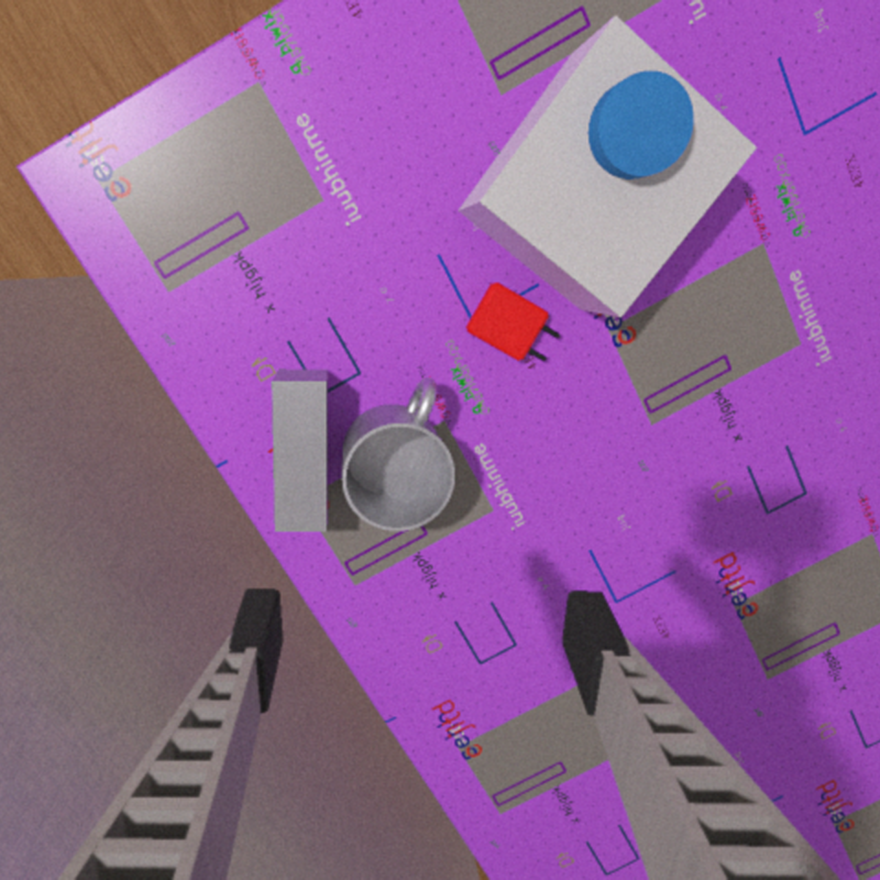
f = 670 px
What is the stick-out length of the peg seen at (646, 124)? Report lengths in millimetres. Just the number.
17
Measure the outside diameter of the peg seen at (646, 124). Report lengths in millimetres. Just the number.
55
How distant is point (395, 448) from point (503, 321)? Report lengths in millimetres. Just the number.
122
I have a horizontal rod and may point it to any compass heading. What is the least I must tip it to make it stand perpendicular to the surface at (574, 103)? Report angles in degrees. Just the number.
90
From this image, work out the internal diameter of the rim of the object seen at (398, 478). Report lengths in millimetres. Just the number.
71
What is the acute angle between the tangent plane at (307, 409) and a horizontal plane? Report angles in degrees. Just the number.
0
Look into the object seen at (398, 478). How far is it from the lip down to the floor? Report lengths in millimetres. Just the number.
64
